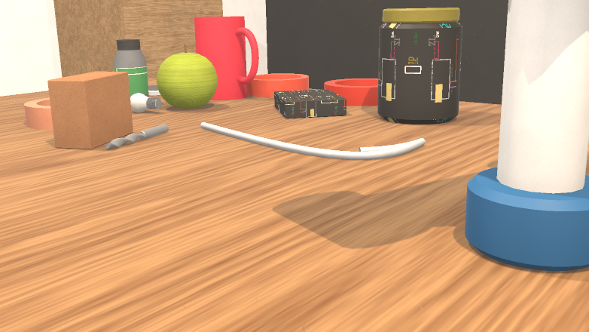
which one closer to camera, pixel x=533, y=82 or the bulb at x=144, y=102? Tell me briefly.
That's pixel x=533, y=82.
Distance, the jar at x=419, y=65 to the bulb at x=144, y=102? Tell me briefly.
Best guess: 0.339m.
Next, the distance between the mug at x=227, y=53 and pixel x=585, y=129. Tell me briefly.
It comes to 0.609m.
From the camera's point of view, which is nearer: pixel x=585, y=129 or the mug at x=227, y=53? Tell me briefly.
It's pixel x=585, y=129.
